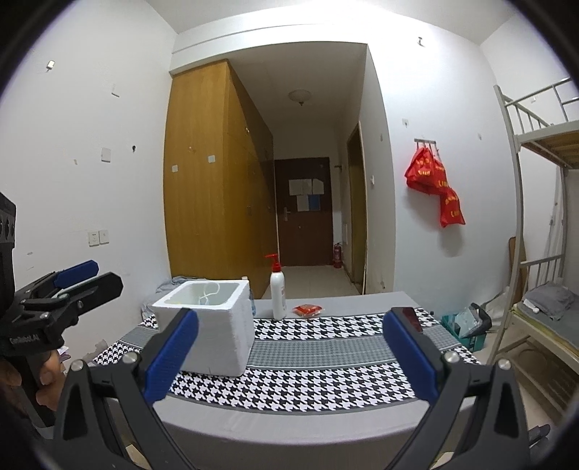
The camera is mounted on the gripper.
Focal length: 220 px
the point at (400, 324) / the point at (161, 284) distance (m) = 1.92
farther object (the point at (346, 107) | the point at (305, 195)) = point at (305, 195)
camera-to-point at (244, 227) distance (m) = 2.18
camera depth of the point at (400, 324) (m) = 0.09
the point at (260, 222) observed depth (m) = 2.87
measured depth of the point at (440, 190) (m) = 1.27
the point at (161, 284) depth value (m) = 1.61
